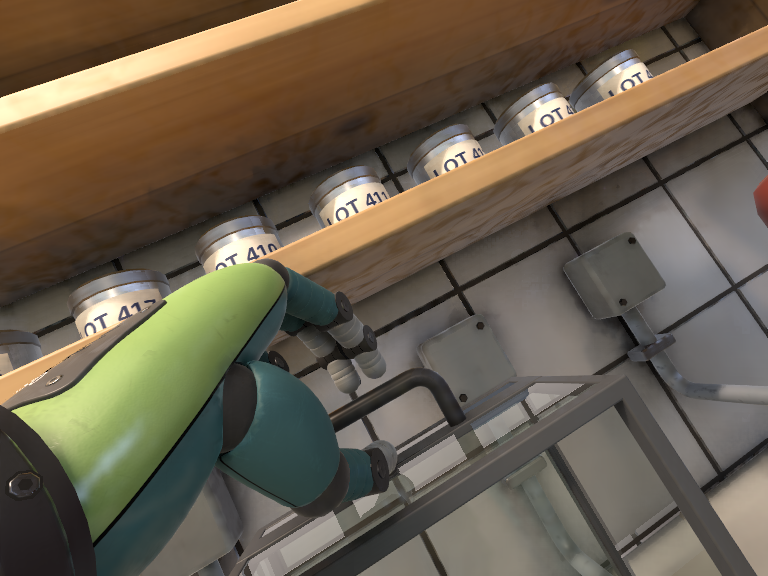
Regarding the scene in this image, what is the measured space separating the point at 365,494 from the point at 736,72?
1.256 ft

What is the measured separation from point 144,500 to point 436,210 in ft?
0.624

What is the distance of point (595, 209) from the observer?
1.432ft

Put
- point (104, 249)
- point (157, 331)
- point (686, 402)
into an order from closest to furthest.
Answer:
1. point (157, 331)
2. point (104, 249)
3. point (686, 402)

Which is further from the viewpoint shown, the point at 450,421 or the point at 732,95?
the point at 732,95

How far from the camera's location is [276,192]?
15.84 inches

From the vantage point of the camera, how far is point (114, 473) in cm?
6.2

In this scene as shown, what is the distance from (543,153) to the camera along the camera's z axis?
234 mm

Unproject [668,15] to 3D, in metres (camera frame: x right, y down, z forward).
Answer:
(0.375, -0.359, 0.483)

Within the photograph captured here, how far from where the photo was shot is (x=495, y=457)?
12.4 cm

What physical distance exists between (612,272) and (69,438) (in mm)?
423

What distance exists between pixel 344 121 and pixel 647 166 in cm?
38.2

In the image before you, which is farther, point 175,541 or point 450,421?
point 175,541

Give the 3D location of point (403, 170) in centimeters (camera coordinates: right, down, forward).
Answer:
(2.3, -13.6, 42.5)

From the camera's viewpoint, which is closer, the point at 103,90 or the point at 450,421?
the point at 450,421

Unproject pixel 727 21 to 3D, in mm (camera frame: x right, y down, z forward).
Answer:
(445, -345, 475)

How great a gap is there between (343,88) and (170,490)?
0.314m

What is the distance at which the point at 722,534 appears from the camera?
0.406 feet

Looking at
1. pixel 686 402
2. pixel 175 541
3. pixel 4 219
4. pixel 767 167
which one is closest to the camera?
pixel 4 219

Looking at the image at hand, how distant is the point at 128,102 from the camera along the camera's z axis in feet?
0.737

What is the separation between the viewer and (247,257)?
0.825 feet

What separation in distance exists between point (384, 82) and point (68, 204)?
0.270 metres

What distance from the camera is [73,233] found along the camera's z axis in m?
0.305
